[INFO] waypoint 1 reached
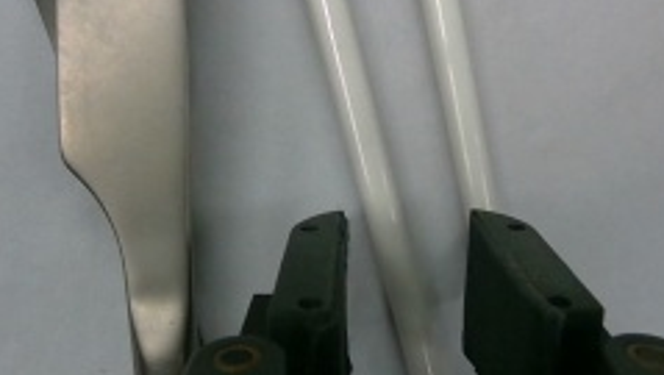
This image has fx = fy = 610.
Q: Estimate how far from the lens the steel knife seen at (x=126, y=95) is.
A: 9.8 centimeters.
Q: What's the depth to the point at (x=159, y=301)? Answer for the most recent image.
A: 10.2 centimeters.
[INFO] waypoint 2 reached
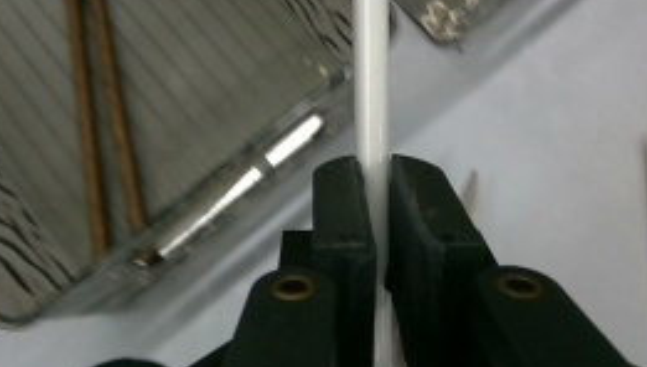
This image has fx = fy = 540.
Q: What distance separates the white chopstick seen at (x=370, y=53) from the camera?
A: 8.6 centimeters.
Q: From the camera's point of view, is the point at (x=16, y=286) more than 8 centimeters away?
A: Yes.
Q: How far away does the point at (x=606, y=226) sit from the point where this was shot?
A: 23.8 centimeters.
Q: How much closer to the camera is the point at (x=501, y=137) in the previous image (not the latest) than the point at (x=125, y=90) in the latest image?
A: 13.1 centimeters.
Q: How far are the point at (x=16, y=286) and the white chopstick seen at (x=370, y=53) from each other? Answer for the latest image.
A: 15.0 centimeters.
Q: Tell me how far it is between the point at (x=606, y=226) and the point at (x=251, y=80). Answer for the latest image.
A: 17.3 centimeters.
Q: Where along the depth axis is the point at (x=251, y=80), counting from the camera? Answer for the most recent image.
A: 24.8 centimeters.
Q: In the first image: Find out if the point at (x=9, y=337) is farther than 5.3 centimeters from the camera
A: Yes.
